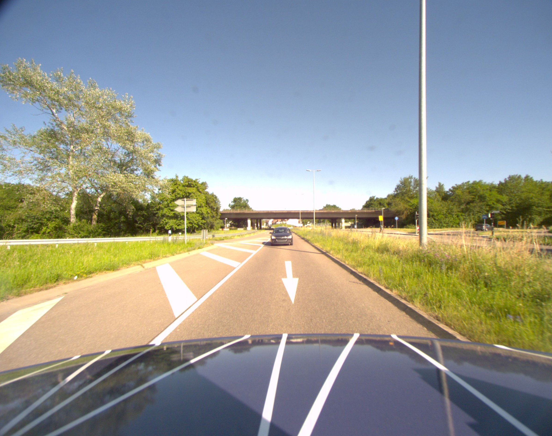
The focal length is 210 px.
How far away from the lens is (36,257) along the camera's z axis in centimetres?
909

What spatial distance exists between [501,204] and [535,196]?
357 inches

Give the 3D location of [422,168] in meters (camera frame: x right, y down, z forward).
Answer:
(4.87, -1.65, 6.92)

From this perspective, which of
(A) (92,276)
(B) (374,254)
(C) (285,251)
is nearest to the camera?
(A) (92,276)

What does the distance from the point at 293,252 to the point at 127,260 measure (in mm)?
8042

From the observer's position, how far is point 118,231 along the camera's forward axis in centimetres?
3827

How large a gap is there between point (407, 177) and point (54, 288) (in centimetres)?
8068

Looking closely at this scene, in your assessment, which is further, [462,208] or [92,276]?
[462,208]

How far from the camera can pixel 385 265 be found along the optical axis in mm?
6392

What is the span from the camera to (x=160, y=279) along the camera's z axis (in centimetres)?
726

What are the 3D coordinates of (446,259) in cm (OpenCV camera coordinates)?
(448, 109, 532)

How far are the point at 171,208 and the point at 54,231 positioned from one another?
52.3 feet

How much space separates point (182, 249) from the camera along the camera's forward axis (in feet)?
43.4

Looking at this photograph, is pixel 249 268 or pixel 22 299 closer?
pixel 22 299

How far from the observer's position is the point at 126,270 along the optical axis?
8024 mm

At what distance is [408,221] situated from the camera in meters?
63.8

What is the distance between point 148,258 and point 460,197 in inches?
3161

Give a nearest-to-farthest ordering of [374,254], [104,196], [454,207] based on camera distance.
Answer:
[374,254] → [104,196] → [454,207]

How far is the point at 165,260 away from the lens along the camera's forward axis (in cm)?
1043

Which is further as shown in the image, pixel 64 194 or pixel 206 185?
pixel 206 185

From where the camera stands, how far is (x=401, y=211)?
6583 cm

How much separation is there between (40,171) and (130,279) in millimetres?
25807

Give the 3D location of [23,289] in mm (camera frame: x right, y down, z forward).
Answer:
(-6241, 1770, 5442)
